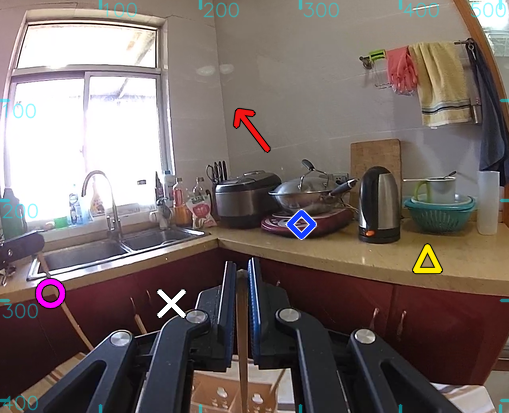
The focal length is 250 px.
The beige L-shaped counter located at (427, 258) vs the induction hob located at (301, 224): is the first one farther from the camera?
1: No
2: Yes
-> 1
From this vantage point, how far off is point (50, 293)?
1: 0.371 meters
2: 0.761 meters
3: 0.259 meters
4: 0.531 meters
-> 4
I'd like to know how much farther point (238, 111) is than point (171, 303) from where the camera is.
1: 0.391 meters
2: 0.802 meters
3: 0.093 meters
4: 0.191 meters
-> 2
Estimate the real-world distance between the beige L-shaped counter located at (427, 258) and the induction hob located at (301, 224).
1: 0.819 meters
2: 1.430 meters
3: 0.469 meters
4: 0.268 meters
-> 3
